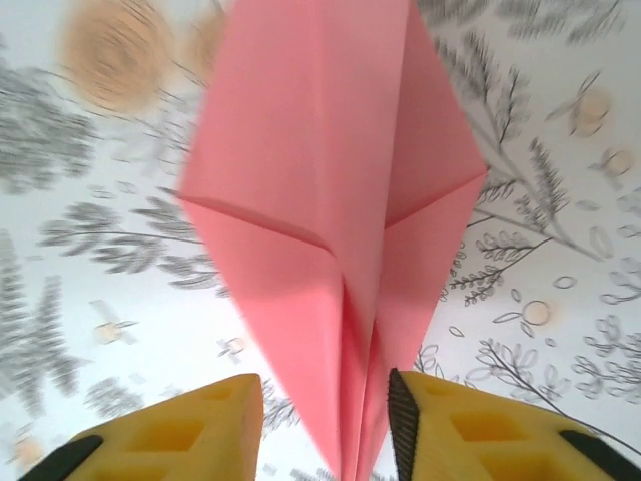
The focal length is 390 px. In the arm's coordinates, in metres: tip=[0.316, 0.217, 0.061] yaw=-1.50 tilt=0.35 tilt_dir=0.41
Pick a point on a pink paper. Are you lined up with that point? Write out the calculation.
Pink paper: pixel (335, 172)
Where the gripper would land: (337, 348)
Error right in the picture ≈ 0.000 m
Error up in the picture ≈ 0.053 m
Picture right, in the arm's axes = (cos(yaw), sin(yaw)) = (cos(-1.50), sin(-1.50)) = (0.071, -0.997)
Picture up, in the arm's axes = (-sin(yaw), cos(yaw)) = (0.997, 0.071)
Move = error right · picture right + error up · picture up = 0.000 · (0.071, -0.997) + 0.053 · (0.997, 0.071) = (0.053, 0.004) m
Target = tip + move = (0.316, 0.217) + (0.053, 0.004) = (0.369, 0.221) m
Length of the move = √(0.053² + 0.004²) = 0.053 m
Lined up (within 0.02 m)? 0.053 ≥ 0.02, so no
